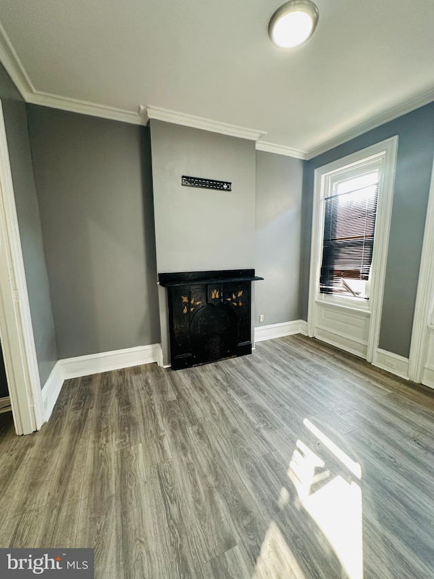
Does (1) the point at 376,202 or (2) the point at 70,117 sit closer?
(2) the point at 70,117

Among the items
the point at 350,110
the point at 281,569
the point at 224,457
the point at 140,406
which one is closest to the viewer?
the point at 281,569

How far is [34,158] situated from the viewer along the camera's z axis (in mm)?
2098

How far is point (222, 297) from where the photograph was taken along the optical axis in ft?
9.11

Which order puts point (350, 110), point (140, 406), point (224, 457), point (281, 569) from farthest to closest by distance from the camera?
point (350, 110) > point (140, 406) > point (224, 457) > point (281, 569)

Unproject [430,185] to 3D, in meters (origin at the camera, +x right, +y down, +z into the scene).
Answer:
(2.06, -1.00, 2.12)

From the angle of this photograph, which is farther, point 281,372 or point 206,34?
point 281,372

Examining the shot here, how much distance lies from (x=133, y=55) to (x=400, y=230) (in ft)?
9.61

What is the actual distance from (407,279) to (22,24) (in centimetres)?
376

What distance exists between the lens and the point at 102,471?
1387mm

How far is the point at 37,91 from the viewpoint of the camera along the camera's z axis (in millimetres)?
1996

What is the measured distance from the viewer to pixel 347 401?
2.04 m

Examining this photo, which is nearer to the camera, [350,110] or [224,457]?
[224,457]

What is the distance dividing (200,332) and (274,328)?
1.42m

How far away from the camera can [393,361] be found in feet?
8.14

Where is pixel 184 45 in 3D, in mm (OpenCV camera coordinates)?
(-234, -1738, 1559)

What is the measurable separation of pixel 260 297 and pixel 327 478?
227 centimetres

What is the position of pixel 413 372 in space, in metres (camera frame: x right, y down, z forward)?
(2.07, 0.88, 2.30)

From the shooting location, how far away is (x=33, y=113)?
6.77ft

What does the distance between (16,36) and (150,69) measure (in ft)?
2.85

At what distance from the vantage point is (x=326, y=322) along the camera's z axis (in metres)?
3.35

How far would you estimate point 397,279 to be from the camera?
2.42 meters

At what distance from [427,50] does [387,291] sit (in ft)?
6.70
